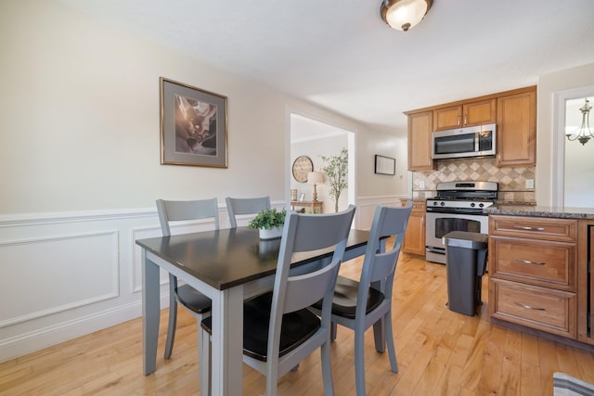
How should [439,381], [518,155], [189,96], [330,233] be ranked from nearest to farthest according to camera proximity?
[330,233], [439,381], [189,96], [518,155]

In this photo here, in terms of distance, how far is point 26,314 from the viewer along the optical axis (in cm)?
164

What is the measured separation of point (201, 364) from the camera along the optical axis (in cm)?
116

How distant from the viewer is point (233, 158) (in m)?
2.78

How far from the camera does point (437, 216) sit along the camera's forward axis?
343cm

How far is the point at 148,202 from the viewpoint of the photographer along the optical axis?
217 cm

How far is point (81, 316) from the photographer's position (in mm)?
1849

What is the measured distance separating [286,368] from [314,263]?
43 cm

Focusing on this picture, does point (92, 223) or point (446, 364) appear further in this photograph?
point (92, 223)

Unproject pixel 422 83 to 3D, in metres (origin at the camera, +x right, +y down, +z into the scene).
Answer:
(1.48, -1.34, 2.98)

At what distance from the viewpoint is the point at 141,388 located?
1.35 meters

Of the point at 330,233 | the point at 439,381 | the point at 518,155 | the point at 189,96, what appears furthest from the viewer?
the point at 518,155

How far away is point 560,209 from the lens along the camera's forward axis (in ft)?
6.20

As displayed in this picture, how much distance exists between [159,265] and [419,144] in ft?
12.8

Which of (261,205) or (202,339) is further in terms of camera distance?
(261,205)

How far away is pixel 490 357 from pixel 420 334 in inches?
15.8

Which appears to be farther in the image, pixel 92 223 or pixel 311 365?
pixel 92 223

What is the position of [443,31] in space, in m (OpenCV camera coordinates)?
(1.13, -1.30, 1.97)

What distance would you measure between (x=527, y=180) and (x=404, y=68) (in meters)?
2.30

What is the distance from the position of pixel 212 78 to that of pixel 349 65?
1.39 metres

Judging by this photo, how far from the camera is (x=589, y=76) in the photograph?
255 centimetres

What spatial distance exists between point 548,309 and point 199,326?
2230mm

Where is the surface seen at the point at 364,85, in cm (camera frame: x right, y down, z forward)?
(81, -135, 306)
